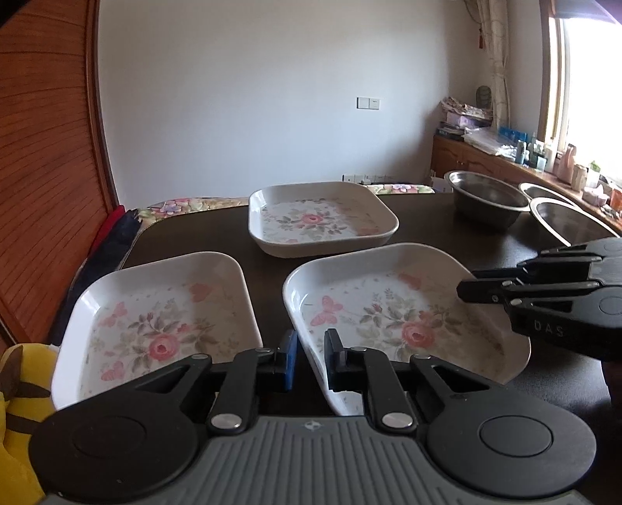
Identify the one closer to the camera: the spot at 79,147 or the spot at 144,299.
the spot at 144,299

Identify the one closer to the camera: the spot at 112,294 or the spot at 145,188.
the spot at 112,294

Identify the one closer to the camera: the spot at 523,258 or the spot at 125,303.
the spot at 125,303

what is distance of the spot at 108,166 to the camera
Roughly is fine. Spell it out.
eight hundred sixty-nine millimetres

